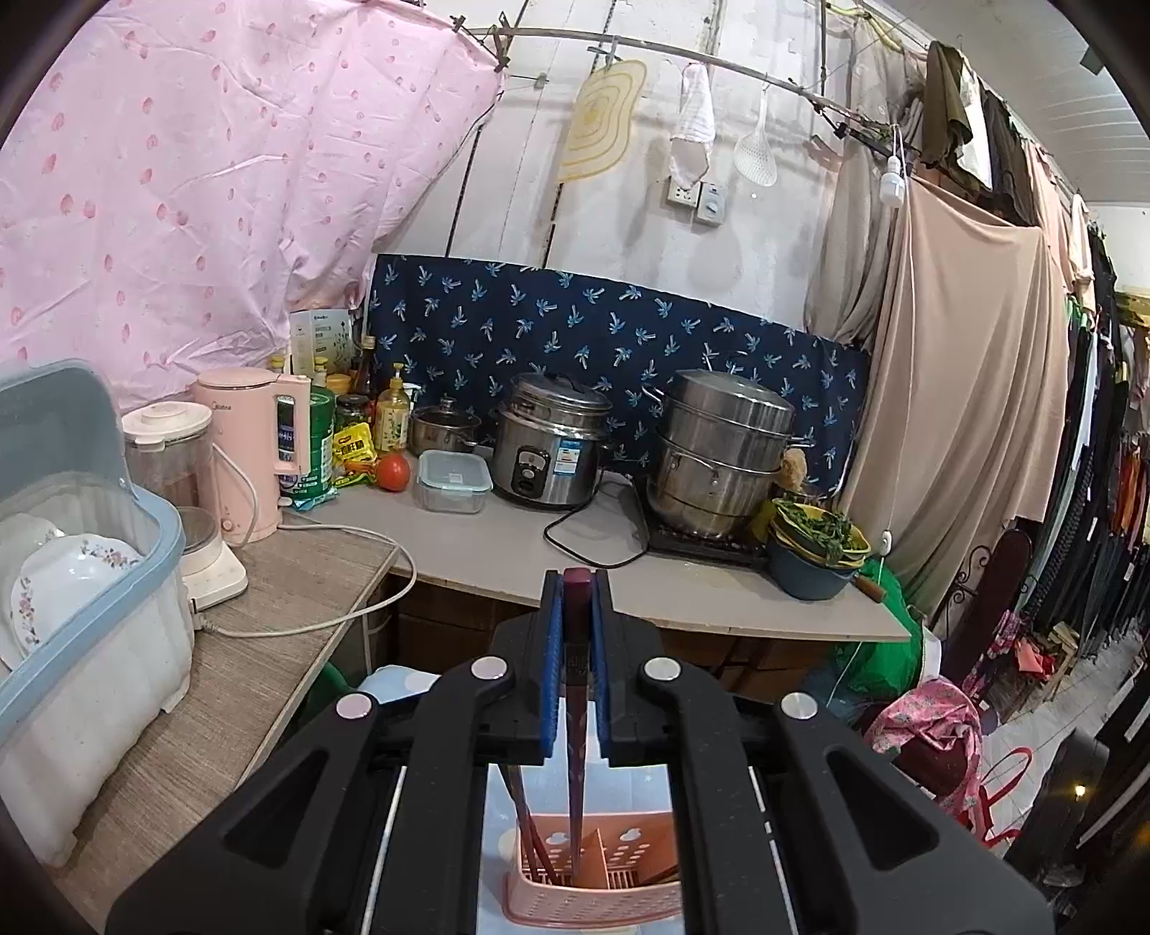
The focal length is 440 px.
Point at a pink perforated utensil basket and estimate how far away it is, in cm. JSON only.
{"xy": [637, 842], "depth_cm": 26.3}
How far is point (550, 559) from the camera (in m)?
0.783
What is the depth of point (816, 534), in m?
0.770
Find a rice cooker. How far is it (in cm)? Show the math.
Position in the image: (553, 420)
Edge pixels: (496, 434), (602, 447)
Size in the image = sqrt((602 - 496)^2 + (447 - 434)^2) = 107 px
Real size: about 23.1 cm
Depth = focal length * real size / size in the image = 440 * 23.1 / 107 = 95.0 cm
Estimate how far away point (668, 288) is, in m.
1.181
